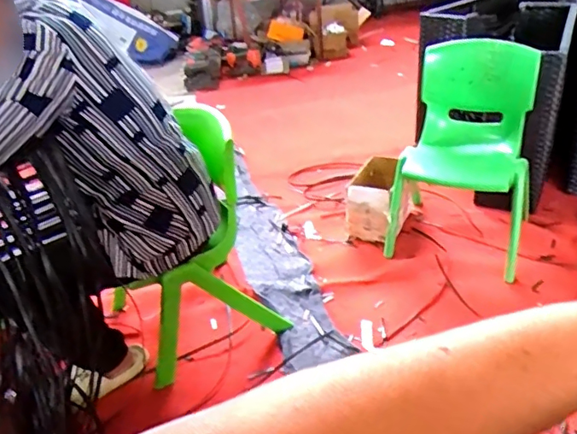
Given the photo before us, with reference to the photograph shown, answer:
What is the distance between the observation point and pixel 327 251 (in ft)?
5.11

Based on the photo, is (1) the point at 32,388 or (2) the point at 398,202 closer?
(1) the point at 32,388

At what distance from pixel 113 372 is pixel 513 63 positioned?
47.60 inches

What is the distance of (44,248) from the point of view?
911mm

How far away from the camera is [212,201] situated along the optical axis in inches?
43.63

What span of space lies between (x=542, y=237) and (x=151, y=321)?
105.8 cm

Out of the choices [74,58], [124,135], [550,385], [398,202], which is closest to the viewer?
[550,385]

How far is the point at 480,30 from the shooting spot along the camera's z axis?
1.88m

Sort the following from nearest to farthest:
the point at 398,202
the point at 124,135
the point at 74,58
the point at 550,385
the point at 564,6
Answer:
the point at 550,385
the point at 74,58
the point at 124,135
the point at 398,202
the point at 564,6

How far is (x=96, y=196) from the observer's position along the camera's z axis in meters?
0.98

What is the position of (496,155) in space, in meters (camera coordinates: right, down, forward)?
(0.552, -0.164, 1.441)

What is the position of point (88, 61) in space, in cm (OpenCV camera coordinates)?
(-33.7, -26.3, 91.5)

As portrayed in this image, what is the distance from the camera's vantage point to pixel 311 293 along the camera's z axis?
1368 millimetres

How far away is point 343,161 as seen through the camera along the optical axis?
6.918ft

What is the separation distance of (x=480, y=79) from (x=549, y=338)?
131.7 centimetres

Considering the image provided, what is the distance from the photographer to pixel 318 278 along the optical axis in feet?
4.79

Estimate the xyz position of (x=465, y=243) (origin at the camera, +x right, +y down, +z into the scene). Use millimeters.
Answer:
(491, 75, 1504)

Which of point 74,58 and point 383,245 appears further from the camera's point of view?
point 383,245

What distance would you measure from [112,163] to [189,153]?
154mm

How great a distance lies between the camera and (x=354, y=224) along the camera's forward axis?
153.3 cm

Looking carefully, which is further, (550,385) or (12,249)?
(12,249)

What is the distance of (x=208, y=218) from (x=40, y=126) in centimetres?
36.5

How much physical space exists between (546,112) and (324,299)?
0.79m
